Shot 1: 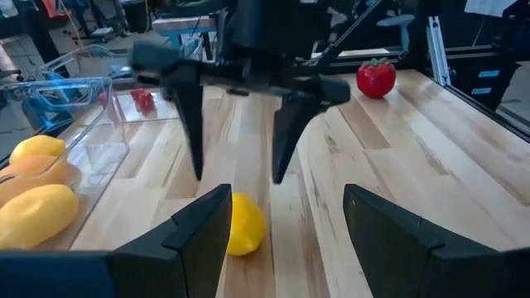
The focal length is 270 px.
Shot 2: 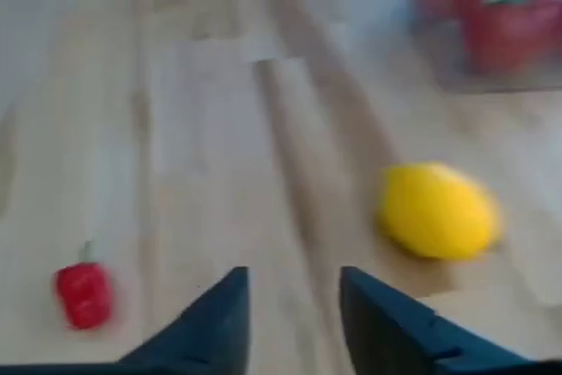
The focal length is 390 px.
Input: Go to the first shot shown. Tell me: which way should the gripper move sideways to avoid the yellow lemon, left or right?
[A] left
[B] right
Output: [B] right
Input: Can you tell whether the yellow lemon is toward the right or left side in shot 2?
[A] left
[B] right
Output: [B] right
